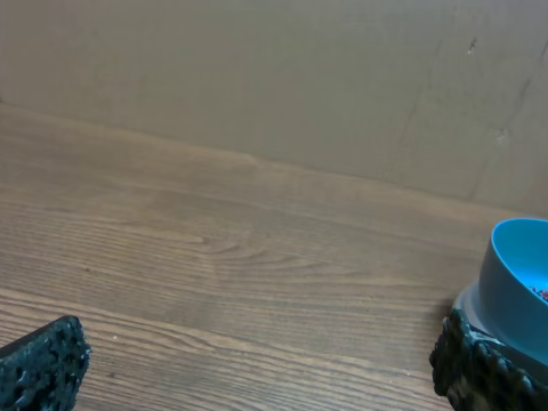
Along the line the hand is pointing, how far ahead of the fingertips does the blue bowl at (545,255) lie?
228 millimeters

The blue bowl: left or right of the hand?
Right

